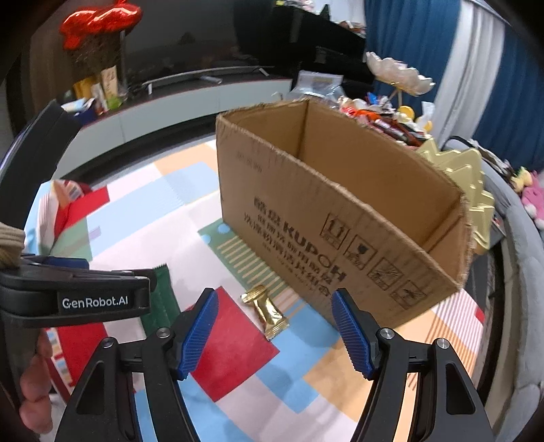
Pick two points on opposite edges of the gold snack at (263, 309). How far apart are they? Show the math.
Real size ≈ 5.6 cm
Endpoints: (250, 288), (279, 333)
Apparent size = √((279 - 250)² + (333 - 288)²) = 54 px
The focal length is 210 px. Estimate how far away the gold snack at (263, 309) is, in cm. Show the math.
Distance = focal length · real size / apparent size = 210 · 5.6 / 54 = 21.8 cm
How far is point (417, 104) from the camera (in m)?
1.60
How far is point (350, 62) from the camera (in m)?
1.40
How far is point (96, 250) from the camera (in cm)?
22.4
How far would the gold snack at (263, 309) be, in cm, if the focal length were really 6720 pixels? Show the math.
Distance = focal length · real size / apparent size = 6720 · 5.6 / 54 = 696.9 cm
